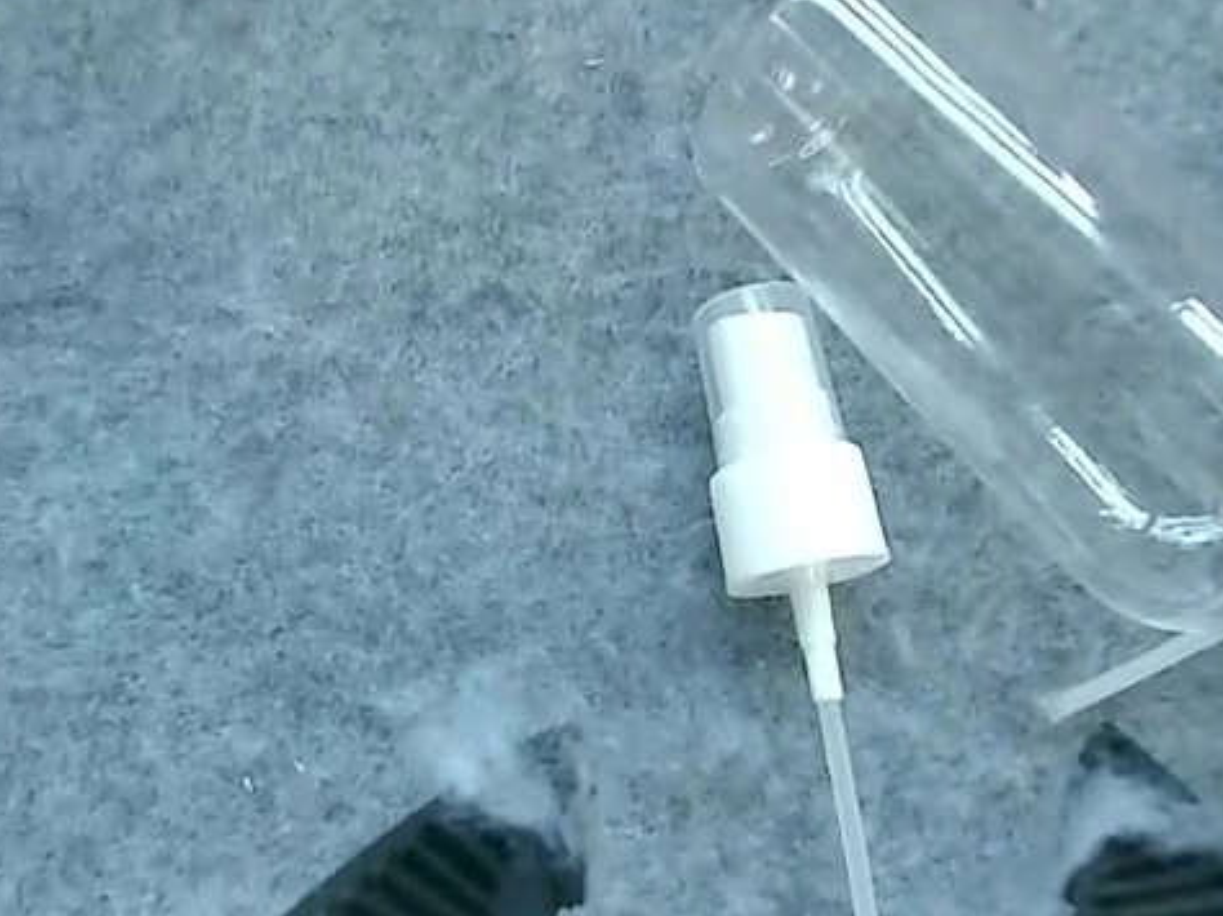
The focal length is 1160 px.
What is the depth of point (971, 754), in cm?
16.7
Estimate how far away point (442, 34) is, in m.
0.195
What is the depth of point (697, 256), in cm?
18.3
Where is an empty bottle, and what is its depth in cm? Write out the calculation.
Pixel: (1038, 359)
Edges: (967, 463), (1218, 218)
Size in the image = sqrt((1218 - 967)**2 + (463 - 218)**2) = 351 px
True size ~ 5.2 cm
Distance = focal length * true size / size in the image = 1160 * 5.2 / 351 = 17.2 cm
